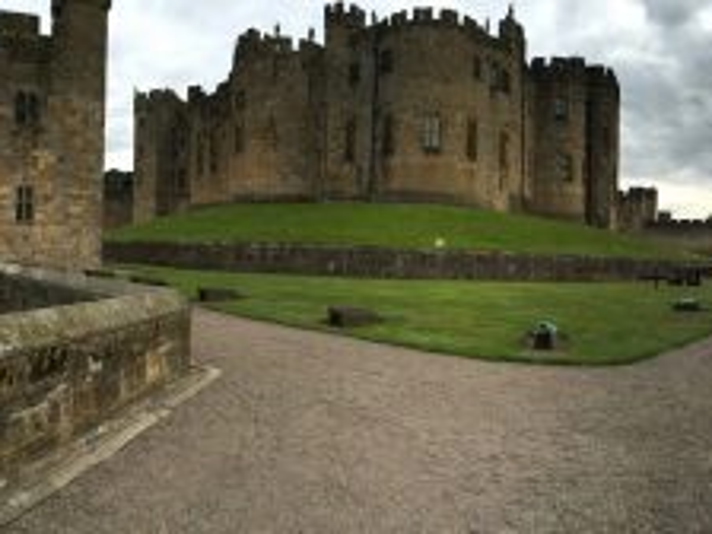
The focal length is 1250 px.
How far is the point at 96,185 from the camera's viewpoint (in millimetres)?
27094

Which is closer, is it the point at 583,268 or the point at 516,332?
the point at 516,332

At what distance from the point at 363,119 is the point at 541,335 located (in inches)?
1458

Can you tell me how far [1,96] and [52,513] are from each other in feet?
66.4

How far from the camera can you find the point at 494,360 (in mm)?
16726

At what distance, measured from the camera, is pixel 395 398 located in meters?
12.3

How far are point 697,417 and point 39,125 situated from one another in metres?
17.9

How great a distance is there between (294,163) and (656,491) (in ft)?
164

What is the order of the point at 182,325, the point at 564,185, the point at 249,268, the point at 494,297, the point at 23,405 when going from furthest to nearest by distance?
the point at 564,185, the point at 249,268, the point at 494,297, the point at 182,325, the point at 23,405

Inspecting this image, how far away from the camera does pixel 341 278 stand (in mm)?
36822

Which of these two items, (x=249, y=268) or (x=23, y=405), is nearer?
(x=23, y=405)

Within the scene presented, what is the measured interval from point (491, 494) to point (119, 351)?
129 inches

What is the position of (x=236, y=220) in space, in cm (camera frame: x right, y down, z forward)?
(-494, -190, 5135)

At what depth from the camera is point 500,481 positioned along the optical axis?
8.45 m

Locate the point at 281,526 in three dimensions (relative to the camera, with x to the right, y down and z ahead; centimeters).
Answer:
(-43, 145, 704)

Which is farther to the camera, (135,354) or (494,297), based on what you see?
(494,297)

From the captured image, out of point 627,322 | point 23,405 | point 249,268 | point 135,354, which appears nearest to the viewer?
point 23,405

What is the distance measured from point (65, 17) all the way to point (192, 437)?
19226mm

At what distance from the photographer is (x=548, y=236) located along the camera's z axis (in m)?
47.9

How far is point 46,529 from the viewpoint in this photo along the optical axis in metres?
6.57

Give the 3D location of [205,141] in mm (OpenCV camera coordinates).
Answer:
(-7775, -6432, 63778)

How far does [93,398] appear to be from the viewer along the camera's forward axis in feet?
29.8

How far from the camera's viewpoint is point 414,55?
53178mm
